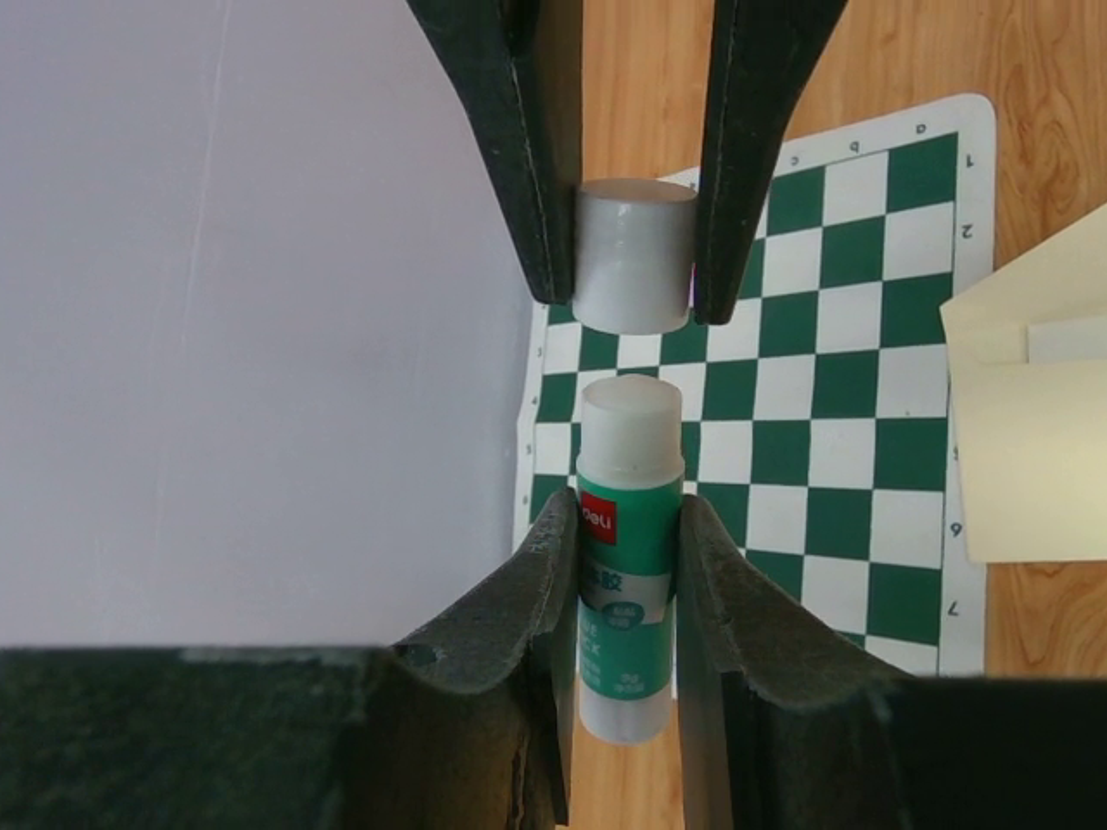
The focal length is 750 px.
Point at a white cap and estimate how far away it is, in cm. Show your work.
Position in the image: (635, 211)
Edges: (578, 254), (692, 259)
Size in pixels = sqrt((692 - 578)^2 + (259 - 254)^2) = 114 px
Real size: about 1.7 cm
Distance = focal length * real size / size in pixels = 750 * 1.7 / 114 = 11.2 cm
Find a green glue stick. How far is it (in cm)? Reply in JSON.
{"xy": [630, 459], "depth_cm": 12.6}
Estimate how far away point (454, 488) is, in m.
0.531
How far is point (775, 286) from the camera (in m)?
0.441
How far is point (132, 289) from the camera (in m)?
0.384
